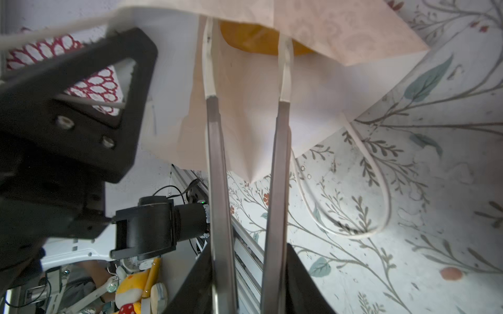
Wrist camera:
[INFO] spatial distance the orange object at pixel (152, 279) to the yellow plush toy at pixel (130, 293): 7.2 centimeters
